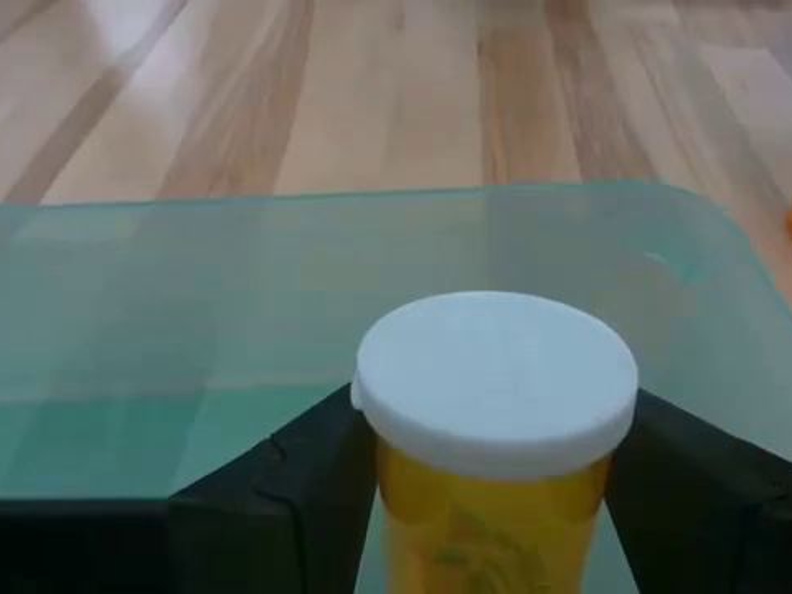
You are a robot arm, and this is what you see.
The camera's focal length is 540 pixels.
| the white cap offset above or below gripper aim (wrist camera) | up: 0.7 inches |
